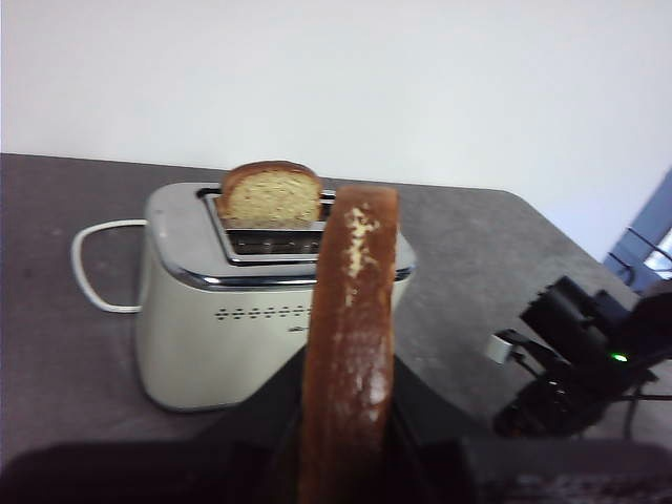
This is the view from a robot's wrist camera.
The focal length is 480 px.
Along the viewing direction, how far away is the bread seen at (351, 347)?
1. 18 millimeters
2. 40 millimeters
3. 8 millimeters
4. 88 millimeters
4

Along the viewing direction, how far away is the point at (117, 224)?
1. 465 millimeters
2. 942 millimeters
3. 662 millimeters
3

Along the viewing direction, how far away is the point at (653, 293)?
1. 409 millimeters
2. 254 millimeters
1

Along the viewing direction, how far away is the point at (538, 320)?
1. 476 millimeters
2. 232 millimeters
1

